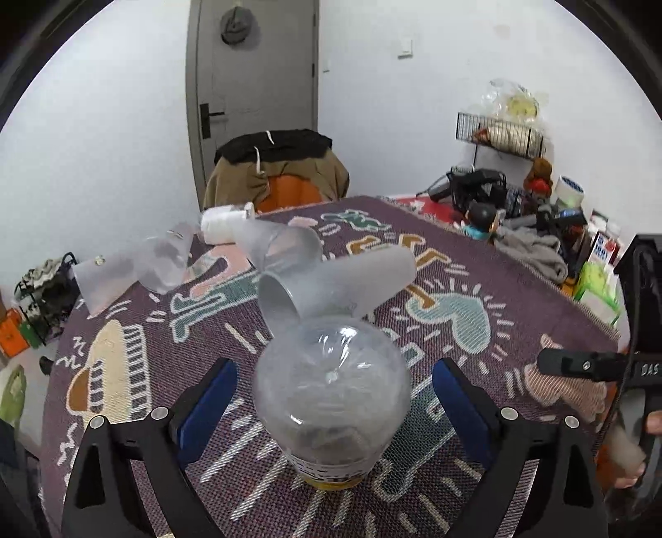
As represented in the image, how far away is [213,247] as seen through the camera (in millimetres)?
414

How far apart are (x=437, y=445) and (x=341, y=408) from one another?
15.0 cm

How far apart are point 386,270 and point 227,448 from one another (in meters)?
0.233

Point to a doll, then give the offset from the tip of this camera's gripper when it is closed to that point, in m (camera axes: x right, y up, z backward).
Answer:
(480,219), offset (0.279, 0.163, -0.283)

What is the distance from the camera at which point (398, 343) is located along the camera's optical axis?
256mm

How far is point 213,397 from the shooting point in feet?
0.276

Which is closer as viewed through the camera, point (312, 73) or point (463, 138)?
point (463, 138)

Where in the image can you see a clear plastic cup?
(333, 397)

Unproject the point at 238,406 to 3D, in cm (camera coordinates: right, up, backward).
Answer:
(-8.2, -10.3, -19.4)

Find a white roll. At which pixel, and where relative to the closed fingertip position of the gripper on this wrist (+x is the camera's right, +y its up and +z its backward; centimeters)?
(221, 224), offset (-18.5, 14.0, -25.6)

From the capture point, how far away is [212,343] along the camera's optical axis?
249 millimetres

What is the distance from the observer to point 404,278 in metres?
0.296

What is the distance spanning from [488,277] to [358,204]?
1.146ft

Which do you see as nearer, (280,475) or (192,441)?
(192,441)

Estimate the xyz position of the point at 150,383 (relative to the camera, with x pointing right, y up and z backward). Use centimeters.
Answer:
(-18.7, -9.8, -19.8)

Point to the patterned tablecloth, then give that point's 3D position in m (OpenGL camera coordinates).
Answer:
[476, 290], at (0.208, -0.004, -0.329)

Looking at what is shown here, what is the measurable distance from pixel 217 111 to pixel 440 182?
1.320 meters

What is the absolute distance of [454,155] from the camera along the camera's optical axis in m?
0.806

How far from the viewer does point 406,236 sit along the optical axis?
44.9 cm

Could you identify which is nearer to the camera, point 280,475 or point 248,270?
point 280,475

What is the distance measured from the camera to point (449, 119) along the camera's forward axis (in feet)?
2.463
